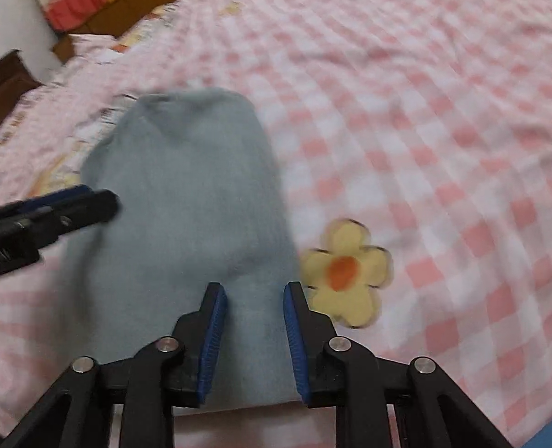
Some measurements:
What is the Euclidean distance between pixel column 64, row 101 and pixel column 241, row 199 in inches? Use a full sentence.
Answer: Pixel column 64, row 101 and pixel column 241, row 199 sit about 28.5 inches from each other.
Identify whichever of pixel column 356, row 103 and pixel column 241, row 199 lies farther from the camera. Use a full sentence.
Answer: Ranking pixel column 356, row 103 and pixel column 241, row 199 by depth, the farther comes out as pixel column 356, row 103.
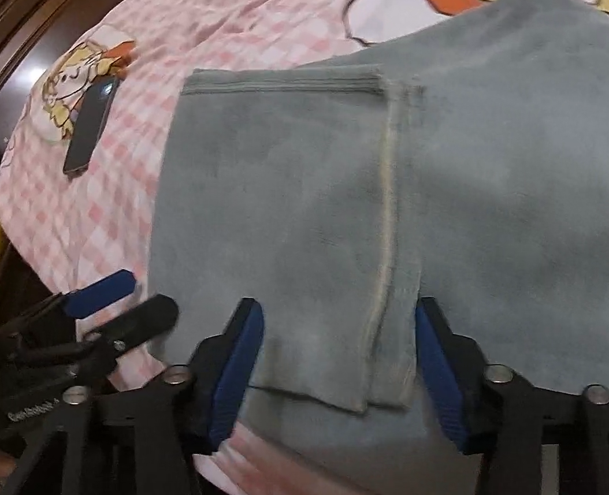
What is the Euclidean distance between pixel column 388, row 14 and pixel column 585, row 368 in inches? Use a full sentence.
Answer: Pixel column 388, row 14 and pixel column 585, row 368 sit about 9.1 inches from each other.
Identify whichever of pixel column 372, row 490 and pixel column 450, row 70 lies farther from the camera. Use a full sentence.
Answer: Ranking pixel column 372, row 490 and pixel column 450, row 70 by depth, the farther comes out as pixel column 450, row 70.
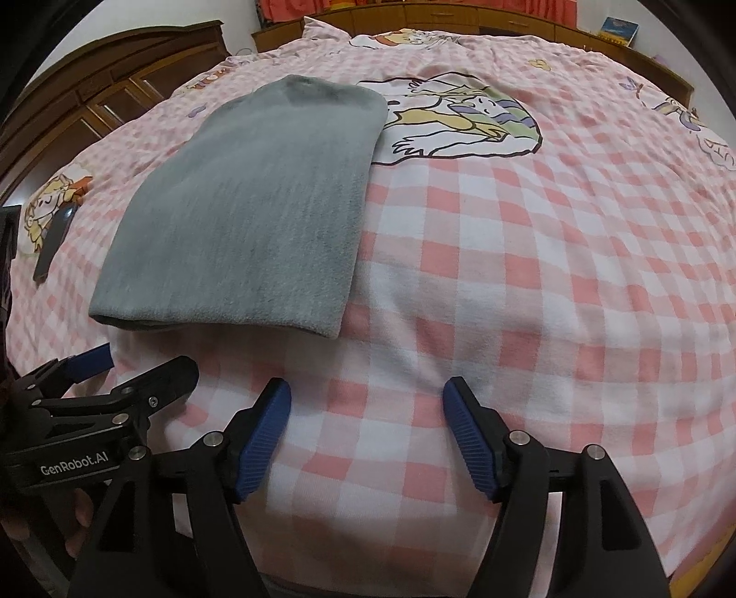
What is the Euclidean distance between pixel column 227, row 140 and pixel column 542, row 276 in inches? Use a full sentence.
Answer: Pixel column 227, row 140 and pixel column 542, row 276 sit about 7.8 inches from each other.
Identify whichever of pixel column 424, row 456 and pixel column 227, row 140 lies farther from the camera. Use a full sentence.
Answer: Ranking pixel column 424, row 456 and pixel column 227, row 140 by depth, the farther comes out as pixel column 227, row 140.
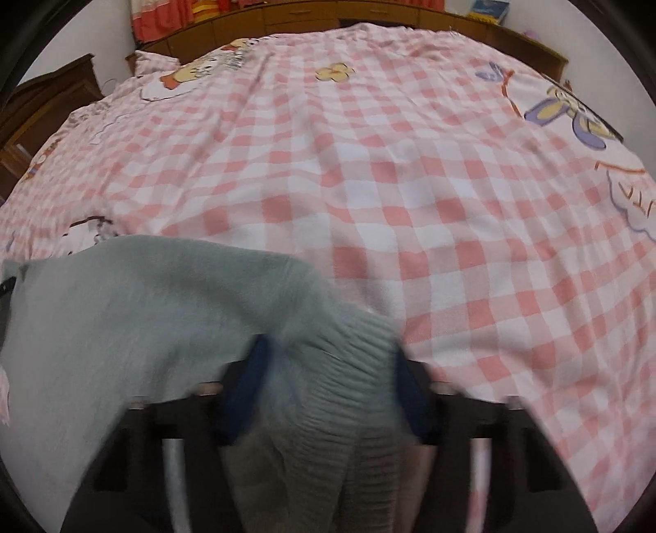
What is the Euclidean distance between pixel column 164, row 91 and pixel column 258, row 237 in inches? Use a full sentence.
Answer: Pixel column 164, row 91 and pixel column 258, row 237 sit about 20.0 inches from each other.
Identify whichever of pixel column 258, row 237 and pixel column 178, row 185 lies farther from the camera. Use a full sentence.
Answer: Ranking pixel column 258, row 237 and pixel column 178, row 185 by depth, the farther comes out as pixel column 178, row 185.
